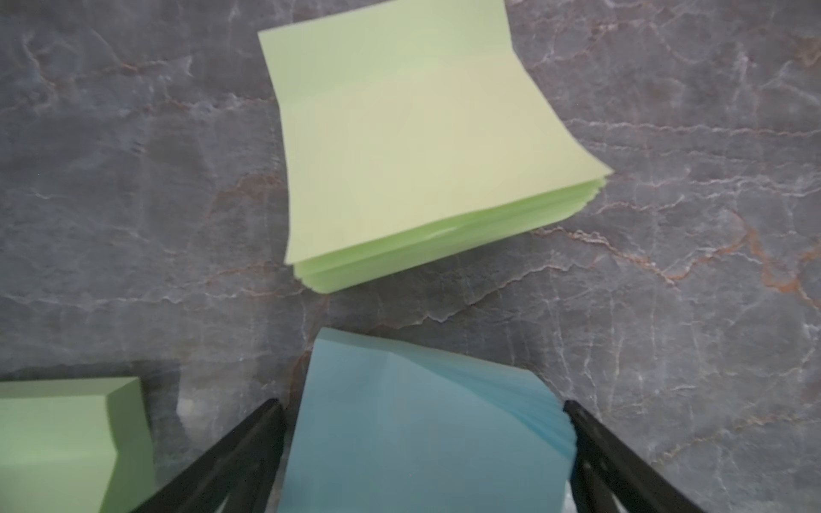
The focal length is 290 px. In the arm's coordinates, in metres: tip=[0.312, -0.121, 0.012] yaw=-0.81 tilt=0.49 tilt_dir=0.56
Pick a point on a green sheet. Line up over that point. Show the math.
Green sheet: at (429, 141)
Going straight down, the gripper lands at: (415, 408)
Error right in the image ≈ 0.002 m
Error up in the image ≈ 0.079 m
Image right, in the arm's axes = (cos(yaw), sin(yaw)) = (cos(-0.81), sin(-0.81)) = (0.689, -0.724)
Image up, in the arm's axes = (-sin(yaw), cos(yaw)) = (0.724, 0.689)
Move = error right × image right + error up × image up = 0.002 × (0.689, -0.724) + 0.079 × (0.724, 0.689) = (0.059, 0.053) m
Goal = tip + move = (0.312, -0.121) + (0.059, 0.053) = (0.371, -0.068) m
Distance to move = √(0.059² + 0.053²) = 0.079 m
Lined up already (within 0.02 m)? 0.079 ≥ 0.02, so no
